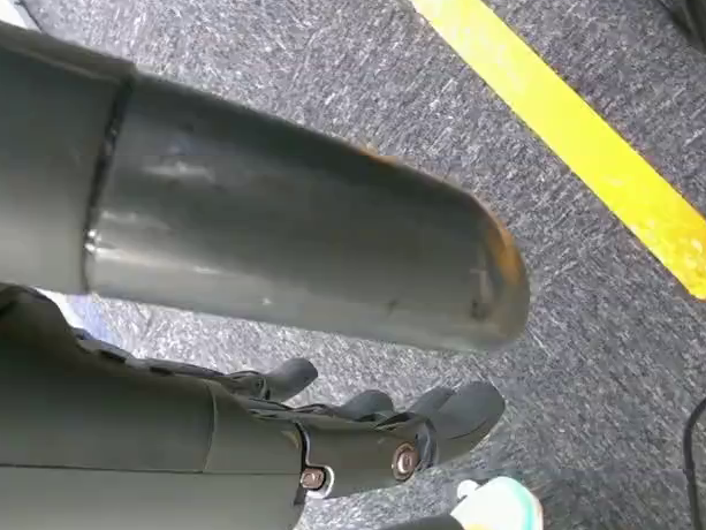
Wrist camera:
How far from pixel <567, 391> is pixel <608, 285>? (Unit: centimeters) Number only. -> 16.2
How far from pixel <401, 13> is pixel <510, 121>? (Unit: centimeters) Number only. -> 20.2
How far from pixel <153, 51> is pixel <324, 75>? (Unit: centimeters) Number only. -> 39.0
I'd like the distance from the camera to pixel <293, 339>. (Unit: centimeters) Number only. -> 94.1
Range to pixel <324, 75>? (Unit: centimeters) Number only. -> 73.4
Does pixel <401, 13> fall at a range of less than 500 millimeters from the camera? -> no
